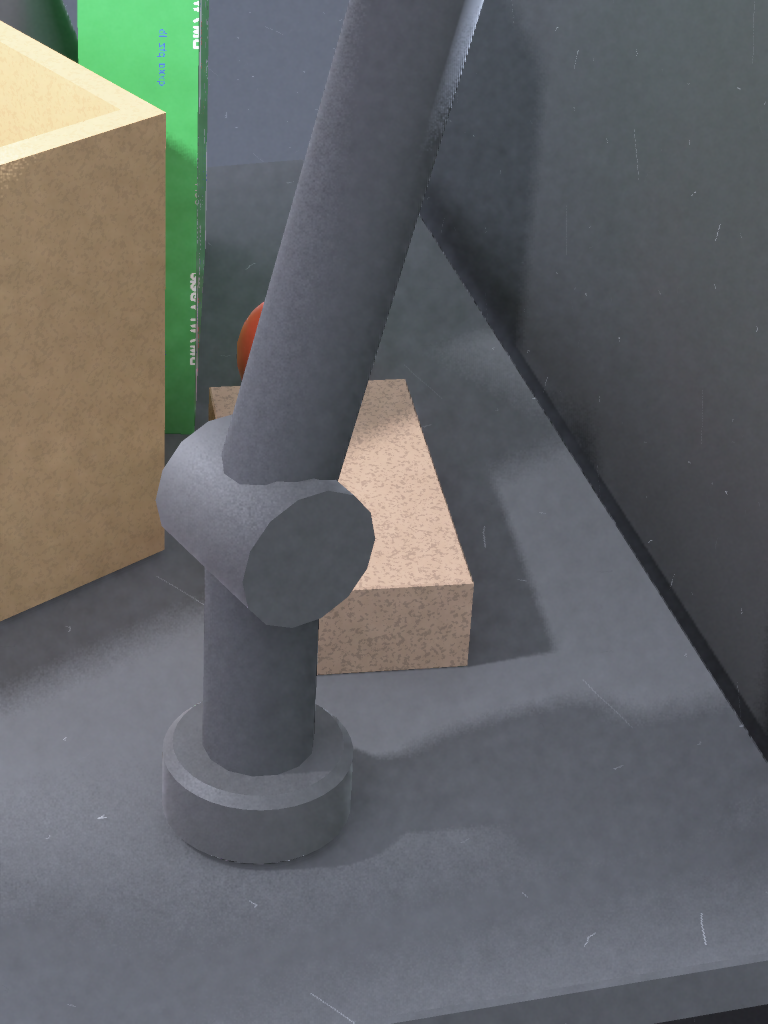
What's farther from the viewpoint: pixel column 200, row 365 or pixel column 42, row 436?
That's pixel column 200, row 365.
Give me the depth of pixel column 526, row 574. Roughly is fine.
Roughly 123 centimetres.
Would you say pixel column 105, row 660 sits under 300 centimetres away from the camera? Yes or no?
yes
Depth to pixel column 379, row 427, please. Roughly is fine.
That's 124 centimetres.
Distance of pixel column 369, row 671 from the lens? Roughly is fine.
Depth: 116 centimetres.
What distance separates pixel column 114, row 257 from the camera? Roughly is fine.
Around 112 centimetres.
